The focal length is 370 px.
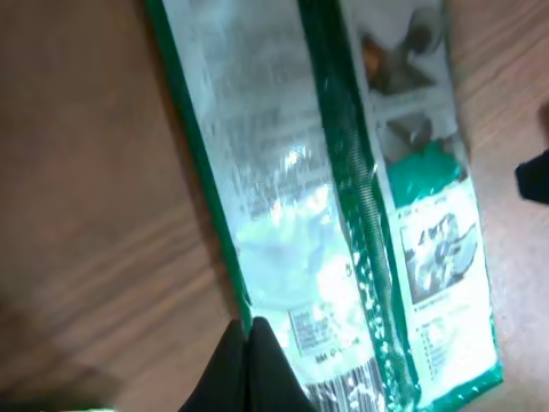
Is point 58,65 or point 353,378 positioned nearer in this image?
point 58,65

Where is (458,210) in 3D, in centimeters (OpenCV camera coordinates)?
(9.2, 0.2, 19.2)

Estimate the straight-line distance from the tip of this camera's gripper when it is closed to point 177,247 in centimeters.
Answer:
6.5

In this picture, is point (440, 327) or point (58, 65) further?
point (440, 327)

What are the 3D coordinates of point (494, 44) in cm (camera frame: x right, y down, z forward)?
(12.4, -9.2, 21.6)

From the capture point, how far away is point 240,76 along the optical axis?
145 millimetres

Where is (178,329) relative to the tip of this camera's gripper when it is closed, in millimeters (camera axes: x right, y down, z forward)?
(-33, 17, 56)

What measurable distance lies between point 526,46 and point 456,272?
14.4cm

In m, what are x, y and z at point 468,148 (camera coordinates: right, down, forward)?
(0.108, -0.032, 0.213)

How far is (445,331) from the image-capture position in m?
0.198

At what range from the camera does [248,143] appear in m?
0.149

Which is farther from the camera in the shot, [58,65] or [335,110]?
[335,110]

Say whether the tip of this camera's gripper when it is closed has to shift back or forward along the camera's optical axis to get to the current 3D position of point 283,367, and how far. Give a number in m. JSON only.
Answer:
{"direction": "back", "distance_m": 0.025}

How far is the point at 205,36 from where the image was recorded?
0.456ft

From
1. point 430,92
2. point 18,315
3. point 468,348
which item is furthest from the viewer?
point 468,348

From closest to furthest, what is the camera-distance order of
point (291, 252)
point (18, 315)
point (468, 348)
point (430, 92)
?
point (18, 315)
point (291, 252)
point (430, 92)
point (468, 348)

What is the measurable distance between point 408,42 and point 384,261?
4.01 inches

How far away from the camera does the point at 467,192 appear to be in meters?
0.194

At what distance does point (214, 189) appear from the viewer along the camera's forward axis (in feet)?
0.486

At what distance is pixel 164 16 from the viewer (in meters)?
0.136

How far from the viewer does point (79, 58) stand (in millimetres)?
129

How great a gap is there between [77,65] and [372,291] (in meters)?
0.155

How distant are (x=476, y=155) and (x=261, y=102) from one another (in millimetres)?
138

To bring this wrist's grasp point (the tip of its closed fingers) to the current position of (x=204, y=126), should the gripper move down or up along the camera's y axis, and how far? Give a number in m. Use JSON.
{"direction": "up", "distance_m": 0.065}

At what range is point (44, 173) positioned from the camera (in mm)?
127

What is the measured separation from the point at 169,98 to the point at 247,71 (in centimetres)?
3.2
